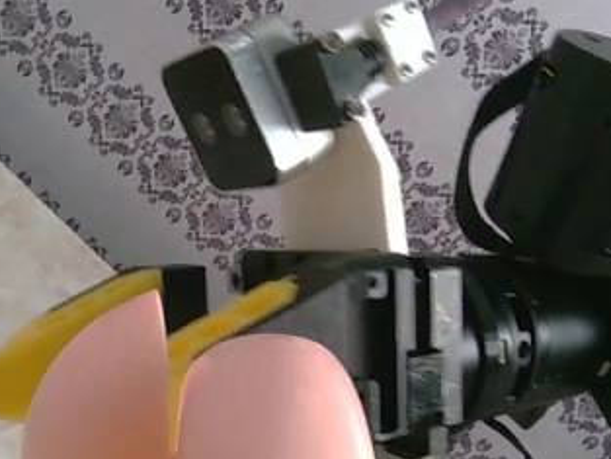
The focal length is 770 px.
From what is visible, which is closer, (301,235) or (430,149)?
(301,235)

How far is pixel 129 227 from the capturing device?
0.698 m

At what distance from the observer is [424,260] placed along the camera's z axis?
0.190m

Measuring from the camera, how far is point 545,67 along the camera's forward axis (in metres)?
0.235

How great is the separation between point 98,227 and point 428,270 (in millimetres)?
561

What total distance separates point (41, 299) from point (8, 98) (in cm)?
23.1

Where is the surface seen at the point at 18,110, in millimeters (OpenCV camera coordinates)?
(-253, -104, 679)

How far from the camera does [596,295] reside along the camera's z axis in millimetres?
261

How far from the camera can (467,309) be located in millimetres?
226

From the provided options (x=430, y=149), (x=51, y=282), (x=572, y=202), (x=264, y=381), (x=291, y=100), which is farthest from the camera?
(x=430, y=149)

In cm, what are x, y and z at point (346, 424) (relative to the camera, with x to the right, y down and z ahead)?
(0.4, 2.0, 7.6)

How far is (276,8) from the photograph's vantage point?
631 mm

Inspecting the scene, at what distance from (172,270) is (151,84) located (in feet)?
1.487

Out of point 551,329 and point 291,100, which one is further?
point 551,329

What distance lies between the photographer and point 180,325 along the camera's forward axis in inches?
9.24

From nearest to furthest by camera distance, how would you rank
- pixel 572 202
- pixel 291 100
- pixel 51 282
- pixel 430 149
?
pixel 291 100 → pixel 572 202 → pixel 51 282 → pixel 430 149

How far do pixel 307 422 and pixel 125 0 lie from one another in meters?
0.624

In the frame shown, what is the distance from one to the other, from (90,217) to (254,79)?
0.527 meters

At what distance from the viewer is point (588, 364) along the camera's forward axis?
0.255 metres

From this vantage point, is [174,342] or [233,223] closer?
[174,342]

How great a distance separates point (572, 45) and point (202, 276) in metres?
0.128

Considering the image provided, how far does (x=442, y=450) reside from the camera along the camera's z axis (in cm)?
19.3

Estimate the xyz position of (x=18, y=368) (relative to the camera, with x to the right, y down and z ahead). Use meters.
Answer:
(-0.079, 0.038, 0.205)
